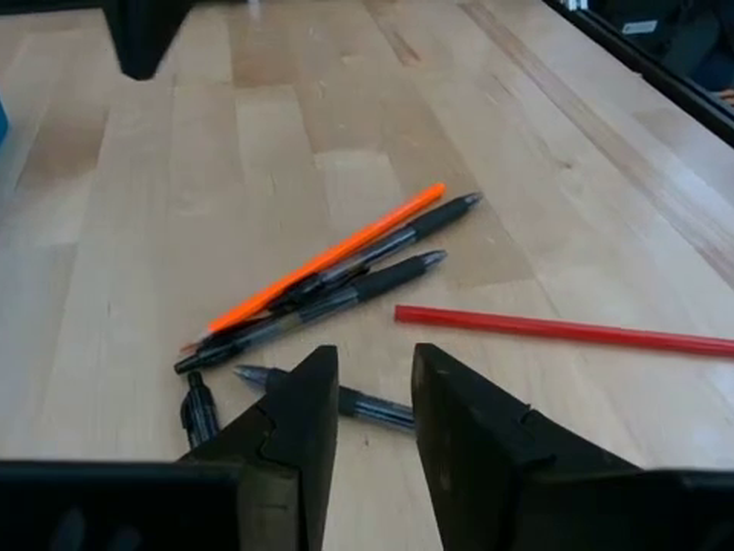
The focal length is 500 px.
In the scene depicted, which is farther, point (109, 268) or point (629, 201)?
point (629, 201)

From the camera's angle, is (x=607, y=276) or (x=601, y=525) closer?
(x=601, y=525)

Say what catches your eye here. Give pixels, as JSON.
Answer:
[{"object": "short dark pen", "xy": [343, 401]}]

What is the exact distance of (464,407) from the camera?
7.6 cm

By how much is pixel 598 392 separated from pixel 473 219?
0.377 ft

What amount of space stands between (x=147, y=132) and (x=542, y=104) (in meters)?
0.288

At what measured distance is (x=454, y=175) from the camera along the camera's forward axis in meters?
0.315

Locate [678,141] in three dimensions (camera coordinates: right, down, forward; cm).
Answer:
(21.1, -9.1, 35.2)

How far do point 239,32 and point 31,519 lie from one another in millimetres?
492

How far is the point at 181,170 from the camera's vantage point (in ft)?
1.006

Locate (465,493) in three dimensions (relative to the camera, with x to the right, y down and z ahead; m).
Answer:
(0.015, 0.033, 0.075)

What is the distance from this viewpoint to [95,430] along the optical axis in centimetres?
18.8

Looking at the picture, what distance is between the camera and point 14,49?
0.419 m

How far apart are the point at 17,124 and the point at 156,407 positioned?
271mm

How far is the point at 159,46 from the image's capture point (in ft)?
0.648

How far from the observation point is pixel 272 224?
0.907 feet

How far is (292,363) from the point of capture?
0.216m
